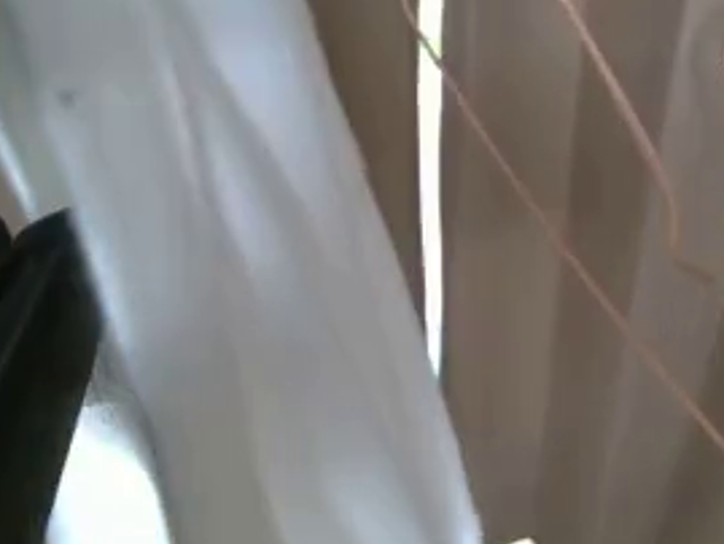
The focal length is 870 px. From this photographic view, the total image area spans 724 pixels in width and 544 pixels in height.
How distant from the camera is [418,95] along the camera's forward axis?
78.5cm

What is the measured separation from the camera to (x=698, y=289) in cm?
86.3

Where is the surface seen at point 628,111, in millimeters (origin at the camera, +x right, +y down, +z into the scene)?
(219, -131, 718)

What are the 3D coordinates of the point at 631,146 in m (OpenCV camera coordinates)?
(0.228, -0.106, 0.742)

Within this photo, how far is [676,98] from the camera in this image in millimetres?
684

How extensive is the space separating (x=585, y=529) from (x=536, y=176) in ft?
1.872

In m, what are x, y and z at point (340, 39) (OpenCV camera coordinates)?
(-0.019, -0.206, 0.777)

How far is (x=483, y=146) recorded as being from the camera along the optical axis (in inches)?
31.82

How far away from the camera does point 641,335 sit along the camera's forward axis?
89.3 cm

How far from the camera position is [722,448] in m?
1.023

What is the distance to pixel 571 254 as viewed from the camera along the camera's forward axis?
88.4 cm

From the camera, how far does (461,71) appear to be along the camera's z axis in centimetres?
75.2

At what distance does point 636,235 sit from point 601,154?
0.080m

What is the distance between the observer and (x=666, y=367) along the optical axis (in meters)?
0.947
